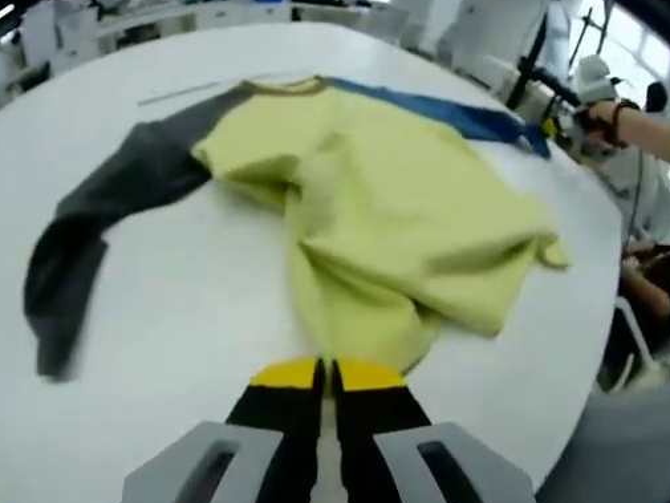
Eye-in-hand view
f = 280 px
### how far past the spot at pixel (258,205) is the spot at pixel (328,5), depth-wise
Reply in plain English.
Taking the spot at pixel (258,205) as the reference, the spot at pixel (328,5) is farther away by 165.8 cm.

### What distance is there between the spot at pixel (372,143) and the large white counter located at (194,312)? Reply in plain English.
The direct distance between the spot at pixel (372,143) and the large white counter located at (194,312) works out to 22.4 cm.

